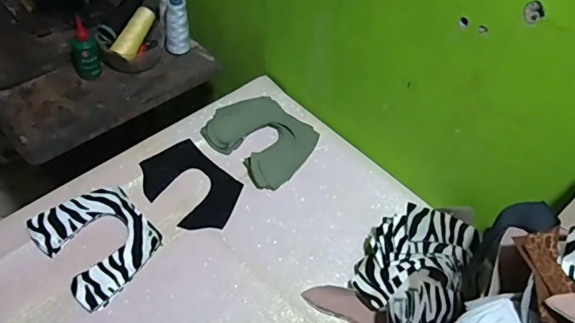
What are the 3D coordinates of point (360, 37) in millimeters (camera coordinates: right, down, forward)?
(107, -182, 673)

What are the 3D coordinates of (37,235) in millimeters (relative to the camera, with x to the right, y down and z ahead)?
(-333, 98, 599)

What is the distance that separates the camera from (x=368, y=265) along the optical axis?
0.623 m

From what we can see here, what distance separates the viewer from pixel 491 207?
642 mm

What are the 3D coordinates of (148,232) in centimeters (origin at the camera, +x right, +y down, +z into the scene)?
(-19.3, 9.8, 63.1)

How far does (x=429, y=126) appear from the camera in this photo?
2.182 ft

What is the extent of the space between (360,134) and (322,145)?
70mm

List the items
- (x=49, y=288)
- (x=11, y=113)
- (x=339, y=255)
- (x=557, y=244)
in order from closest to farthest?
1. (x=557, y=244)
2. (x=49, y=288)
3. (x=339, y=255)
4. (x=11, y=113)

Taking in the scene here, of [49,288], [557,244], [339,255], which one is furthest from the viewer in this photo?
[339,255]

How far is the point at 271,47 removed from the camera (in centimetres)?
80.9

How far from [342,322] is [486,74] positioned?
13.97 inches

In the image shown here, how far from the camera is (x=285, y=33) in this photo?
770mm

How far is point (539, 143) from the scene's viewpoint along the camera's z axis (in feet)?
1.818

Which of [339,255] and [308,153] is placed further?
[308,153]

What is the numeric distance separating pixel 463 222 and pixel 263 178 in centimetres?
29.1

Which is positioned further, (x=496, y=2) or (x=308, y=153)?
(x=308, y=153)

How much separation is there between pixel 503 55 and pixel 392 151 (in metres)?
0.258

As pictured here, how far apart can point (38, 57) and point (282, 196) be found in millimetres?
511

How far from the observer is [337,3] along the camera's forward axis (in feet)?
2.168

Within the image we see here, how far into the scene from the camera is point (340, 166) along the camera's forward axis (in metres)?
0.761

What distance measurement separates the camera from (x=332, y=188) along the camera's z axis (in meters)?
0.729

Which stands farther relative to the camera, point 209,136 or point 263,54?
point 263,54

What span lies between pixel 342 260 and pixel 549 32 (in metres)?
0.374
